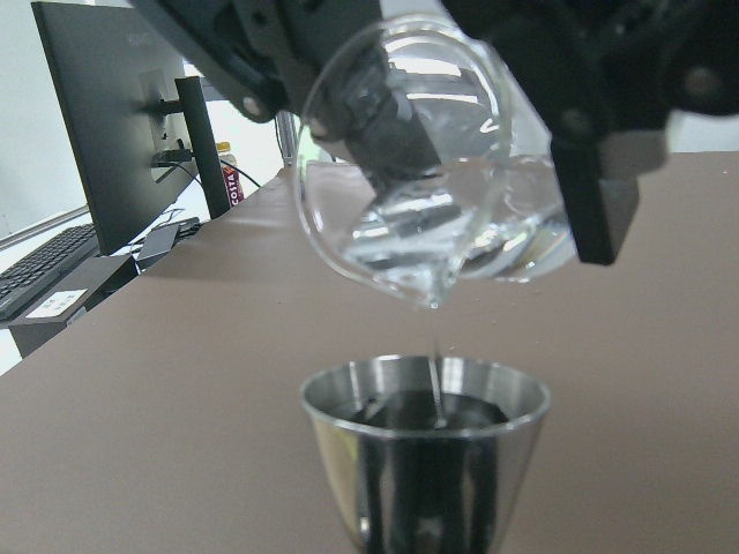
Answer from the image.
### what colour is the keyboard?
black

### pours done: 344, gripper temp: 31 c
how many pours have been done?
344 pours

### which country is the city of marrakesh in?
marrakesh is in morocco.

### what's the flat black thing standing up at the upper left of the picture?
it's a computer monitor, seen from an angle.

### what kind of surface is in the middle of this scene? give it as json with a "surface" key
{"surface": "plain brown tabletop"}

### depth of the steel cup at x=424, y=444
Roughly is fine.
0.14 m

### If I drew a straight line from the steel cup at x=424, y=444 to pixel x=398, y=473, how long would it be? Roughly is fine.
0.01 m

